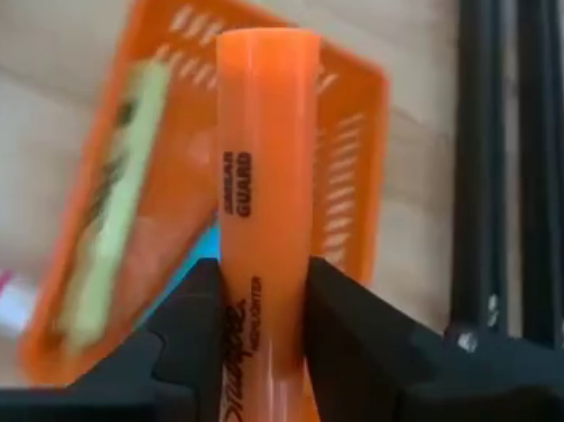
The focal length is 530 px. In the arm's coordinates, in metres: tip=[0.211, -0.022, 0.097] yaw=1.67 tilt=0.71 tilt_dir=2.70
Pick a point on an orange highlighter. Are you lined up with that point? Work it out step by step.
Orange highlighter: pixel (257, 168)
Going straight down, the gripper lands at: (121, 294)
Error right in the image ≈ -0.015 m (measured in the arm's xy plane; from this camera angle, the point appears right of the landing spot)
Error up in the image ≈ 0.016 m
Image right, in the arm's axes = (cos(yaw), sin(yaw)) = (cos(1.67), sin(1.67)) = (-0.099, 0.995)
Image up, in the arm's axes = (-sin(yaw), cos(yaw)) = (-0.995, -0.099)
Move = error right · image right + error up · image up = -0.015 · (-0.099, 0.995) + 0.016 · (-0.995, -0.099) = (-0.014, -0.017) m
New position = tip + move = (0.211, -0.022) + (-0.014, -0.017) = (0.197, -0.039) m
Length of the move = √((-0.014)² + (-0.017)²) = 0.022 m
Lined up (within 0.02 m)? 0.022 ≥ 0.02, so no
